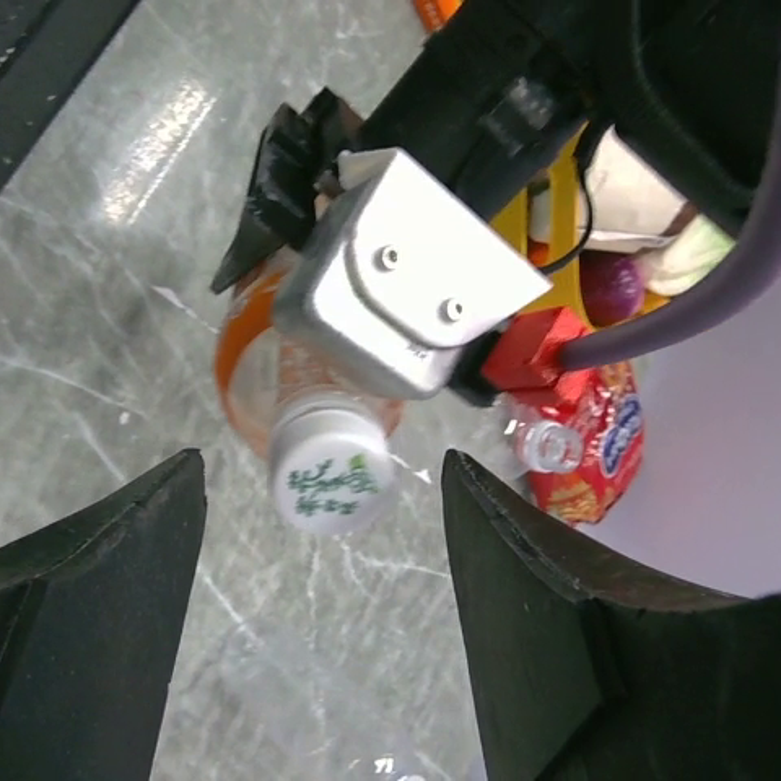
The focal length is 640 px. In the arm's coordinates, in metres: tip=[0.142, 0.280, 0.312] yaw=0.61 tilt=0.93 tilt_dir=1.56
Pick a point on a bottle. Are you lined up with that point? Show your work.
Bottle: pixel (319, 431)
Where the gripper would land, going straight down: (315, 464)
Gap right in the image ≈ 0.002 m
Gap up in the image ≈ 0.007 m
Image right, in the arm's axes = (cos(yaw), sin(yaw)) = (cos(0.61), sin(0.61)) = (0.820, 0.573)
Image up, in the arm's axes = (-sin(yaw), cos(yaw)) = (-0.573, 0.820)
Move = gap right × image right + gap up × image up = 0.002 × (0.820, 0.573) + 0.007 × (-0.573, 0.820) = (-0.002, 0.007) m
Target = tip + move = (0.142, 0.280) + (-0.002, 0.007) = (0.140, 0.287) m
Distance to move = √((-0.002)² + 0.007²) = 0.007 m
Lined up (within 0.02 m)? 0.007 < 0.02, so yes
